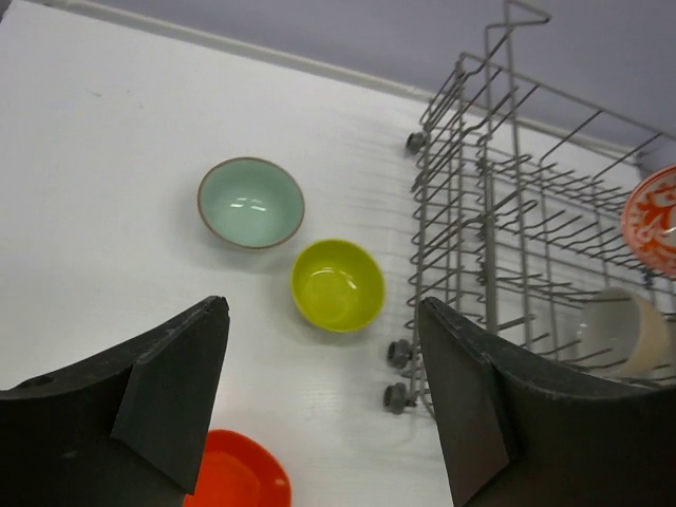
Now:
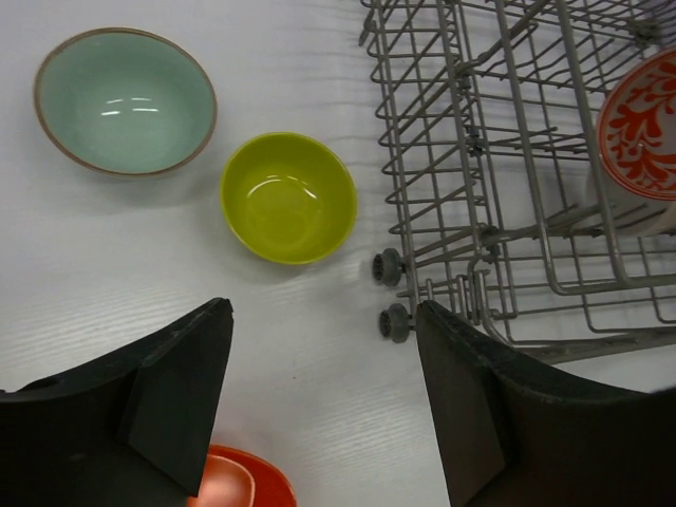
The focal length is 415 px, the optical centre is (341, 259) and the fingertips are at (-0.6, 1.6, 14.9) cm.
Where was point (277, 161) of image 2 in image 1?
[334, 258]
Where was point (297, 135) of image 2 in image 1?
[352, 244]
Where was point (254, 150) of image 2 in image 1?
[320, 247]
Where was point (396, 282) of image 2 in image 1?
[403, 366]
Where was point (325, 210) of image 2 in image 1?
[360, 298]
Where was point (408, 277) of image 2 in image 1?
[412, 363]
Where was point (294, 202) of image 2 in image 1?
[339, 288]
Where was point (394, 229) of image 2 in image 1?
[409, 324]
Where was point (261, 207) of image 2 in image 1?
[316, 288]
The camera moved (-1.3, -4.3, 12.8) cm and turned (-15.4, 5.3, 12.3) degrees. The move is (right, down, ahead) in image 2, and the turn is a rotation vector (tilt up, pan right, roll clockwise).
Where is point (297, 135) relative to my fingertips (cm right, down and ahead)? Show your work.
Same point in image 1: (352, 244)
Lens distortion: small
Without the rotation = (352, 244) rotated by (15.4, -5.3, -12.3) degrees = (297, 131)
Disparity in y = 131 − 135 = -4 px, too small to triangulate
Depth ≈ 34.8 cm
Right of the camera = (x − centre x) × depth / focal length = (297 − 341) × 34.8 / 415 = -3.7 cm
Down from the camera = (y − centre y) × depth / focal length = (135 − 259) × 34.8 / 415 = -10.4 cm
From the fingertips = (right, down, depth) − fingertips = (-3.7, -10.4, 34.8) − (-0.6, 1.6, 14.9) = (-3.1, -12.0, 19.9) cm
Is that point where the fingertips would close? no
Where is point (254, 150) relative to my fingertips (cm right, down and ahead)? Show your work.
Same point in image 1: (320, 247)
Lens distortion: small, but the parallax is too slight for a reliable depth
Depth ≈ 34.7 cm
Right of the camera = (x − centre x) × depth / focal length = (254 − 341) × 34.7 / 415 = -7.3 cm
Down from the camera = (y − centre y) × depth / focal length = (150 − 259) × 34.7 / 415 = -9.1 cm
From the fingertips = (right, down, depth) − fingertips = (-7.3, -9.1, 34.7) − (-0.6, 1.6, 14.9) = (-6.7, -10.7, 19.8) cm
Is that point where the fingertips would close? no
